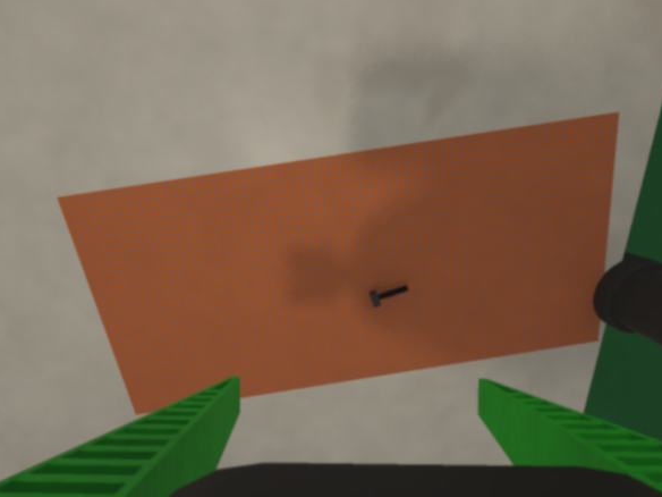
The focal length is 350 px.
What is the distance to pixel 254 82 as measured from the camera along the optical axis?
0.332 meters

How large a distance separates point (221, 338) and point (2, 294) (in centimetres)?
23.8

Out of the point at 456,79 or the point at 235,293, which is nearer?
the point at 456,79

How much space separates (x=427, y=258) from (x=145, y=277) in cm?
31.4

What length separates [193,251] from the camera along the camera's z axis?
14.59 inches

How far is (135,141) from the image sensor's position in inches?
13.28

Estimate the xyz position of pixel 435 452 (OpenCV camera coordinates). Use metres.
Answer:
(0.143, 0.277, 0.470)

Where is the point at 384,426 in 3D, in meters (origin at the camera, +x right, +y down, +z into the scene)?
(0.071, 0.233, 0.452)

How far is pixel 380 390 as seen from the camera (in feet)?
1.434

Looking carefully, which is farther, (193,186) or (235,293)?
(235,293)

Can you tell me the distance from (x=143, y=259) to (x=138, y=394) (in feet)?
0.569

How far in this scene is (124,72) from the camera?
32.1 centimetres

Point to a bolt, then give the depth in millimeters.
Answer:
(385, 294), 388 millimeters

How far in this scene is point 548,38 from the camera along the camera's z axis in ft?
1.123

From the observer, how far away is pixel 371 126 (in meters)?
0.351

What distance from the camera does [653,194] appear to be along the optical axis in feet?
4.393

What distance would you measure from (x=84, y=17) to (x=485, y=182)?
0.416m
